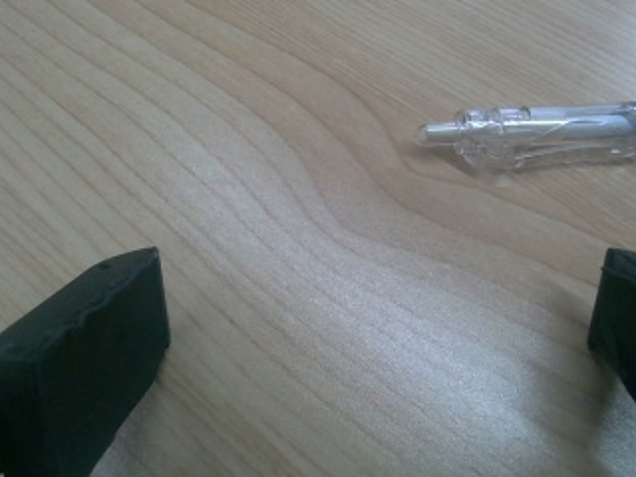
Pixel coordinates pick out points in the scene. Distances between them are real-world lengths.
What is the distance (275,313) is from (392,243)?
33 mm

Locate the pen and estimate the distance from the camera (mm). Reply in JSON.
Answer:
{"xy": [595, 136], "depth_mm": 109}

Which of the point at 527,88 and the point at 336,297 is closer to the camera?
the point at 336,297

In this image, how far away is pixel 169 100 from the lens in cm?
12.9

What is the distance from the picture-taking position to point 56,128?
126 millimetres

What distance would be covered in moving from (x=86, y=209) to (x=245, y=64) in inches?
2.49

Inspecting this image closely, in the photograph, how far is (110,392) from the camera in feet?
0.227

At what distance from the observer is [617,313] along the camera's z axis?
0.243ft

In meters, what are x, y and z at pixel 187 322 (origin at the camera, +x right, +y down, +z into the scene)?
(-0.029, 0.019, 0.099)

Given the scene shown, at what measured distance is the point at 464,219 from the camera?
107 mm

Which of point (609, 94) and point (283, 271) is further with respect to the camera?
point (609, 94)

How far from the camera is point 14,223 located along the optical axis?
0.113 metres

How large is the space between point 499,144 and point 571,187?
22mm

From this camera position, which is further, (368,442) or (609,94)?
(609,94)

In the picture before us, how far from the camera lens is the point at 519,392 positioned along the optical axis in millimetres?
89

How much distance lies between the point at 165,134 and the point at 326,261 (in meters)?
0.060

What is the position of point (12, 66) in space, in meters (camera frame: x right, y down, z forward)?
(-0.095, -0.054, 0.138)

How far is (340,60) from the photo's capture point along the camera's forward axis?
13.4 cm
